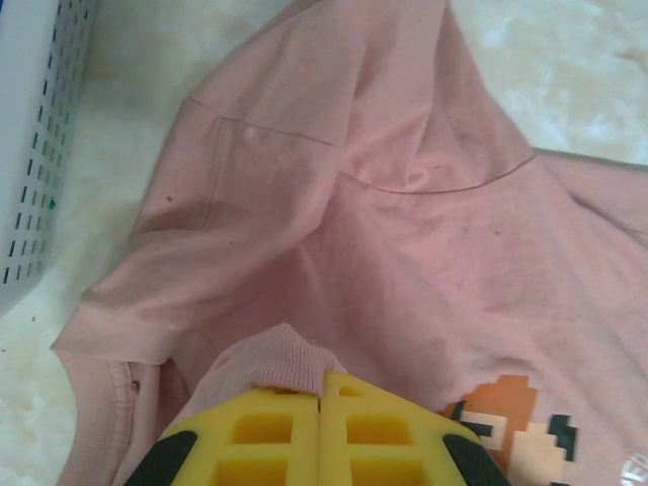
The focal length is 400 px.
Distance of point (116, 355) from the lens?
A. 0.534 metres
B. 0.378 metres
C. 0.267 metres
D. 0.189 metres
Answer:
D
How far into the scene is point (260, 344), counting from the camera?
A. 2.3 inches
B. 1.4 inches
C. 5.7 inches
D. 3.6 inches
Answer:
D
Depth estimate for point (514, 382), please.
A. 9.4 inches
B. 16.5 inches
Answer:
A
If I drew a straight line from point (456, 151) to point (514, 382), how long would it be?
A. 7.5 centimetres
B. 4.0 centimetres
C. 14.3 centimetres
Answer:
C
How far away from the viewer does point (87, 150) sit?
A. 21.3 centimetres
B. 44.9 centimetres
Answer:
A
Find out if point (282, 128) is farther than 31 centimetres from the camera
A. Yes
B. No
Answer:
B
